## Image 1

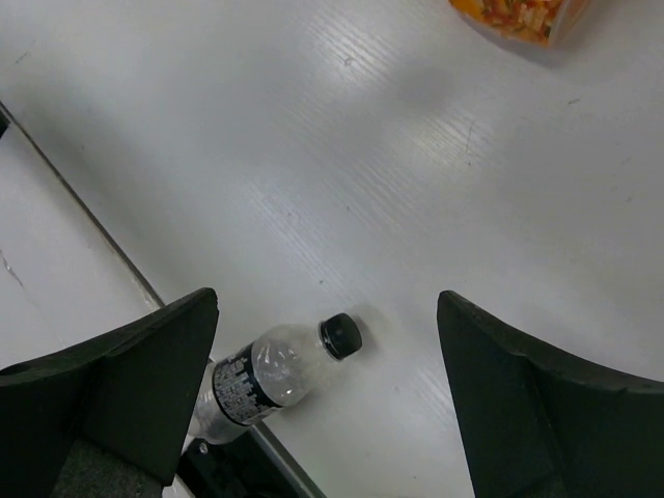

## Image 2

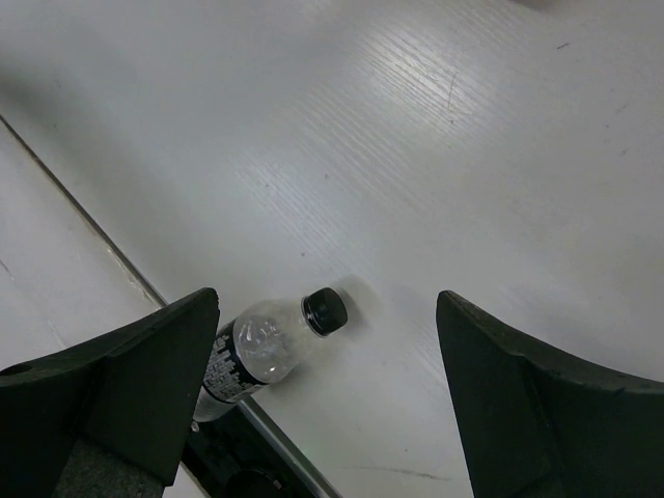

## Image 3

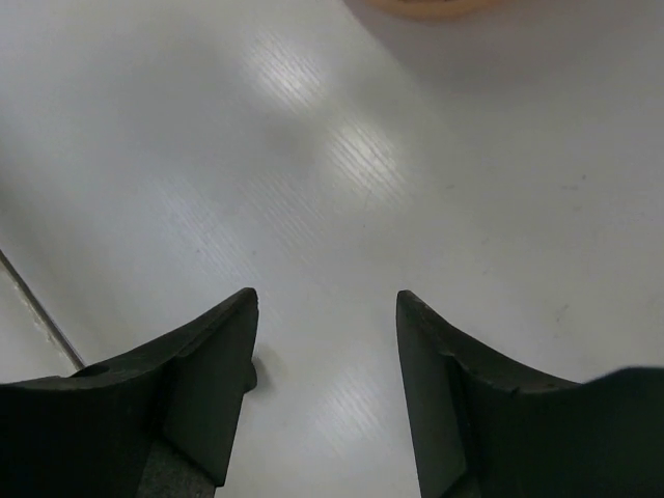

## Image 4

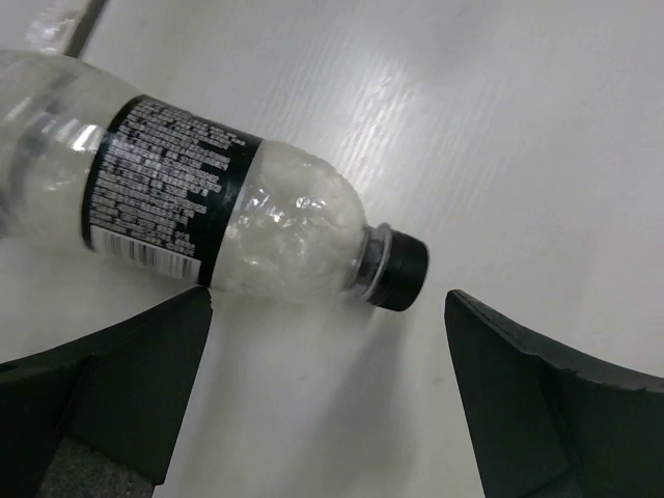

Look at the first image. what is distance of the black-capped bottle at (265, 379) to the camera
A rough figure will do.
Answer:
286 millimeters or so.
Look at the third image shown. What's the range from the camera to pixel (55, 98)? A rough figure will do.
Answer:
Depth: 373 millimeters.
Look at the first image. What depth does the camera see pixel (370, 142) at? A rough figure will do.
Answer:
Depth: 296 millimeters.
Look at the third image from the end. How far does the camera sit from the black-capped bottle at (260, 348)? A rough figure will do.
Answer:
It's 277 millimeters away.
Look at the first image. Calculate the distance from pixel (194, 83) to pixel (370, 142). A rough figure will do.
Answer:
approx 176 millimeters
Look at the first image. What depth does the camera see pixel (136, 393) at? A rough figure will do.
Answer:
Close to 91 millimeters.
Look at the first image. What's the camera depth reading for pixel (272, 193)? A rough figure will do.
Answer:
I'd estimate 333 millimeters.
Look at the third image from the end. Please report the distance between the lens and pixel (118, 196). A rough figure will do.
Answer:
It's 382 millimeters away.
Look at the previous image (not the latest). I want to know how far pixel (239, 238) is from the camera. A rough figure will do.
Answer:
Roughly 334 millimeters from the viewpoint.
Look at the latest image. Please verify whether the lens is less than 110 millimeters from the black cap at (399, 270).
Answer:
no
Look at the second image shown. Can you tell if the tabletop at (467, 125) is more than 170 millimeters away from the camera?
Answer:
yes
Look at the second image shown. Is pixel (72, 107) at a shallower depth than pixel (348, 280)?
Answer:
no
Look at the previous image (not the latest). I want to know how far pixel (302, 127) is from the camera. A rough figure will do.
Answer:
320 millimeters from the camera.
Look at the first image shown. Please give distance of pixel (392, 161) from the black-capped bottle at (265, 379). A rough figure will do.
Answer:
roughly 179 millimeters
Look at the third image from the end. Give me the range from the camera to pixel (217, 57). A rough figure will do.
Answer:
The depth is 313 millimeters.
